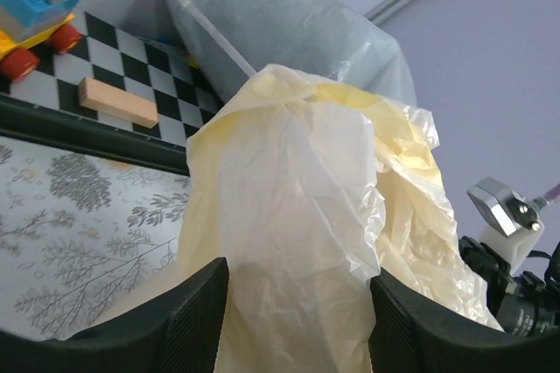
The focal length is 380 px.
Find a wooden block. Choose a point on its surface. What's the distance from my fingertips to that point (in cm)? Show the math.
Where the fingertips would meet: at (293, 261), depth ~ 14.9 cm
Wooden block: at (102, 98), depth ~ 35.4 cm
Forward = object depth - fingertip depth = 35.4 - 14.9 = 20.5 cm
Right of the fingertips ~ -18.4 cm
Down from the fingertips ~ -12.9 cm
Straight-line distance = sqrt(forward**2 + right**2 + down**2) = sqrt(20.5**2 + (-18.4)**2 + (-12.9)**2) = 30.4 cm
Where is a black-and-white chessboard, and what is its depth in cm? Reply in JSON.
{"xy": [28, 109], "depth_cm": 30.7}
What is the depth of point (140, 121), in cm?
39.3
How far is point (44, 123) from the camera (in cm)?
32.3
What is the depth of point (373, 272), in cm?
12.4
